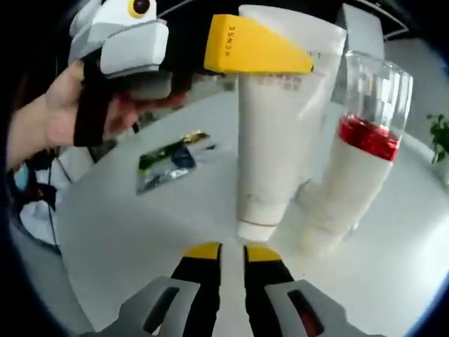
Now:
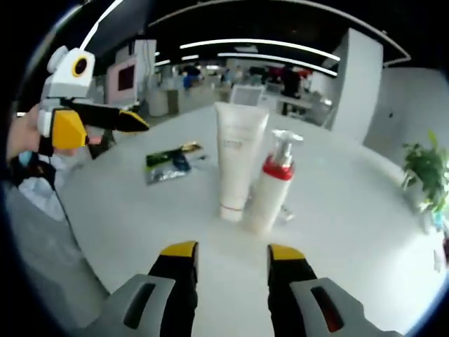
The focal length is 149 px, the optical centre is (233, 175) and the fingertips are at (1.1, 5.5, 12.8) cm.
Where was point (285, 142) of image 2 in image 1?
[374, 79]
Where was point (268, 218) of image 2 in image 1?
[336, 230]
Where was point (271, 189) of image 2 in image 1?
[352, 177]
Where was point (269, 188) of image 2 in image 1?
[350, 176]
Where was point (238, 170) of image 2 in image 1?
[289, 139]
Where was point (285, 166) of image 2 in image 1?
[382, 128]
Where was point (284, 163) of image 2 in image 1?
[381, 123]
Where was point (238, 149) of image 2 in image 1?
[292, 92]
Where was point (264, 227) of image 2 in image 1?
[327, 245]
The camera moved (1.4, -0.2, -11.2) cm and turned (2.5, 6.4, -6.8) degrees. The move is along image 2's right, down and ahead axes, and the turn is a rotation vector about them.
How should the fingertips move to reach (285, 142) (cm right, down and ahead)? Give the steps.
In image 1: (374, 79)
Lens distortion: too large to triangulate
Depth by eye ≈ 15.2 cm
Right of the camera ≈ 5.6 cm
Down from the camera ≈ -3.6 cm
From the fingertips = (right, down, depth) − fingertips = (5.6, -3.6, 15.2) − (1.1, 5.5, 12.8) = (4.5, -9.1, 2.4) cm
Is that point where the fingertips would close? no
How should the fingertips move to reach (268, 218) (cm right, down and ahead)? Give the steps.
In image 1: (336, 230)
Lens distortion: too large to triangulate
Depth by eye ≈ 20.7 cm
Right of the camera ≈ 5.1 cm
Down from the camera ≈ 6.3 cm
From the fingertips = (right, down, depth) − fingertips = (5.1, 6.3, 20.7) − (1.1, 5.5, 12.8) = (4.0, 0.8, 7.9) cm
Is that point where the fingertips would close? no
